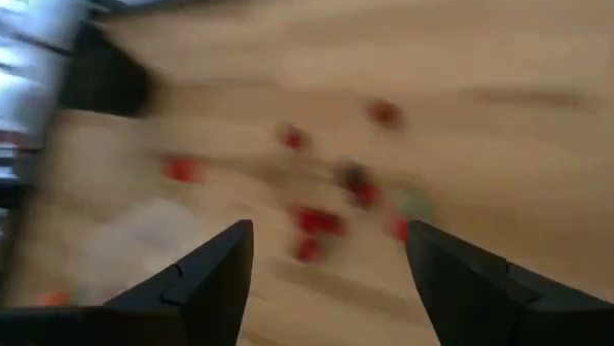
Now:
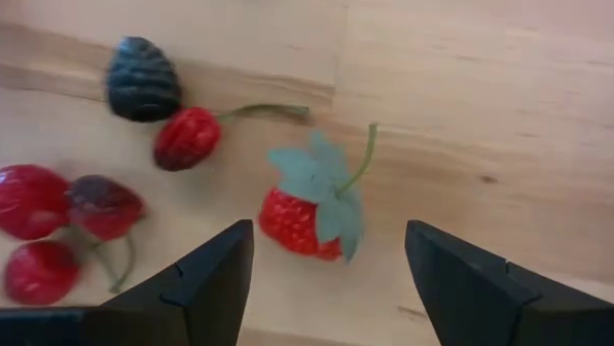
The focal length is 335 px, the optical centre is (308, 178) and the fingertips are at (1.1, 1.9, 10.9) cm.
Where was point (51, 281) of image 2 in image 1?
[313, 251]
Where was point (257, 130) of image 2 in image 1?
[397, 192]
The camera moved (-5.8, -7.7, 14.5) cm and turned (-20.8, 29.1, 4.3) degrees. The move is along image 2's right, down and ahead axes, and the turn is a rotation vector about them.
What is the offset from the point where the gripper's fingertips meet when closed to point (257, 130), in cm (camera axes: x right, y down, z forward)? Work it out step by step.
Match in image 1: (397, 192)
Lens distortion: small
With the camera's turn undone = (397, 192) rotated by (20.8, -29.1, -4.3) degrees = (217, 63)
Disparity in y = 63 - 130 = -67 px
Pixels from centre = 63 - 178 = -115 px
Depth = (focal length × move down - pixels from centre × move ahead) / disparity = (335 × (-7.7) - (-115) × 14.5) / (-67) = (-2579.5 - (-1667.5)) / (-67) = -912 / (-67) = 13.6 cm
Right of the camera = (x - centre x) × depth / focal length = (257 - 308) × 13.6 / 335 = -2.1 cm
Down from the camera = (y - centre y) × depth / focal length = (130 - 178) × 13.6 / 335 = -1.9 cm
From the fingertips = (right, down, depth) - fingertips = (-2.1, -1.9, 13.6) - (1.1, 1.9, 10.9) = (-3.2, -3.8, 2.7) cm
Would closing now pinch that exact spot? no
